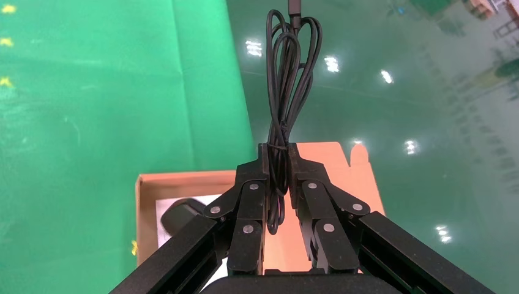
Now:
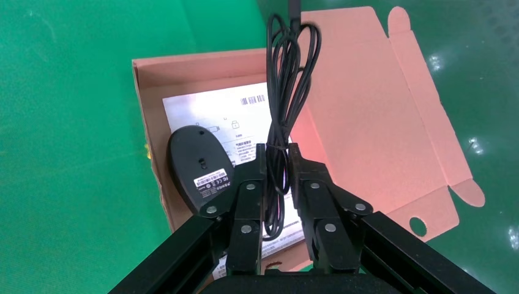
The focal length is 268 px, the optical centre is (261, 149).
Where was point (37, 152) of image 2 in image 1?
[36, 243]
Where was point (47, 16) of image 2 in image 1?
[78, 123]
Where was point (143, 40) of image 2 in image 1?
[151, 147]
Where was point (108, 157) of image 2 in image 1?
[97, 251]
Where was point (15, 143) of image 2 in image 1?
[20, 233]
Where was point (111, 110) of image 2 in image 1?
[110, 208]
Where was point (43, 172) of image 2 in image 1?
[36, 262]
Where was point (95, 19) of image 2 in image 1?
[116, 127]
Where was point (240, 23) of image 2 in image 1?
[234, 139]
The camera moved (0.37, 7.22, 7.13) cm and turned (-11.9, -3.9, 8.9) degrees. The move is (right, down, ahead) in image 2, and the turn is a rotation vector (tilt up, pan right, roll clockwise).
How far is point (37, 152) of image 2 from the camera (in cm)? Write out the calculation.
Same point in image 1: (36, 243)
Lens distortion: small
With the camera's turn undone = (36, 243) rotated by (11.9, 3.9, -8.9) degrees = (88, 209)
Disparity in y = 209 - 152 = 57 px
Pixels from centre = 209 - 149 = 60 px
Depth = (focal length × move down - pixels from centre × move ahead) / disparity = (268 × 7.22 - 60 × 7.13) / 57 = (1934.96 - 427.8) / 57 = 1507.16 / 57 = 26.4 cm
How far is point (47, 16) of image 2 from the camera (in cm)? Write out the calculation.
Same point in image 1: (78, 123)
Lens distortion: small
With the camera's turn undone = (78, 123) rotated by (11.9, 3.9, -8.9) degrees = (92, 95)
Disparity in y = 95 - 16 = 79 px
Pixels from centre = 95 - 149 = -54 px
Depth = (focal length × move down - pixels from centre × move ahead) / disparity = (268 × 7.22 - (-54) × 7.13) / 79 = (1934.96 - (-385.02)) / 79 = 2319.98 / 79 = 29.4 cm
